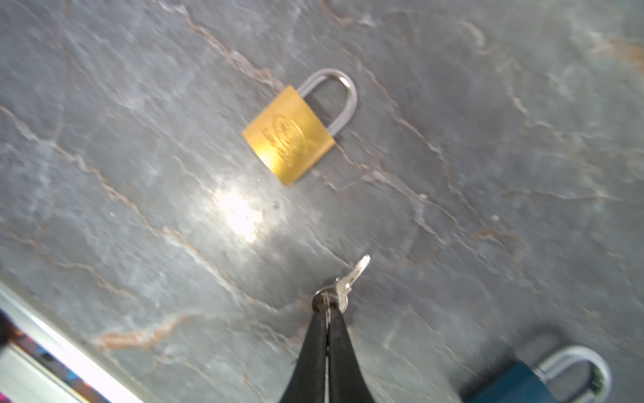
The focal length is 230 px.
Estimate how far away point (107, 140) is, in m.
0.088
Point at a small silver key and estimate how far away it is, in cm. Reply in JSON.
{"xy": [354, 277], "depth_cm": 9.9}
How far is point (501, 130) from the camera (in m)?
0.094
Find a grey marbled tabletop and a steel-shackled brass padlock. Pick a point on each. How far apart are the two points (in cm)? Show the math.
Grey marbled tabletop: at (139, 104), depth: about 8.7 cm
Steel-shackled brass padlock: at (289, 136), depth: about 8.1 cm
Offset across the image: about 6.1 cm
Depth offset = 8.7 - 8.1 = 0.6 cm
Distance = sqrt(offset across the image^2 + depth offset^2) = sqrt(6.1^2 + 0.6^2) = 6.1 cm
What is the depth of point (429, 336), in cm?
10.5
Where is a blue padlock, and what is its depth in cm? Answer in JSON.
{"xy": [512, 385], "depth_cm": 10.0}
